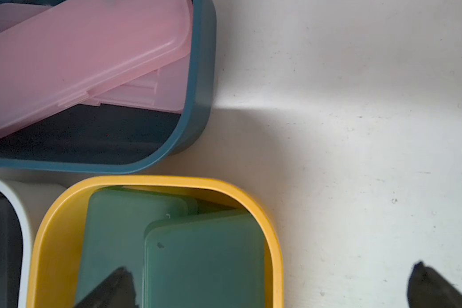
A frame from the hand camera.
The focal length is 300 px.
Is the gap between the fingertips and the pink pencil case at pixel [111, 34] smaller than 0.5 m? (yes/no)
Yes
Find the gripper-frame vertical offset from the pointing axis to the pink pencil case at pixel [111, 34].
The gripper should go 0.035 m up.
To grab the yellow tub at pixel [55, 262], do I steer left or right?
Left, that's it.
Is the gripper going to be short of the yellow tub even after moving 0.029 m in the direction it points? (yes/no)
Yes
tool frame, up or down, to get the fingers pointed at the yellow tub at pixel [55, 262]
It's down.
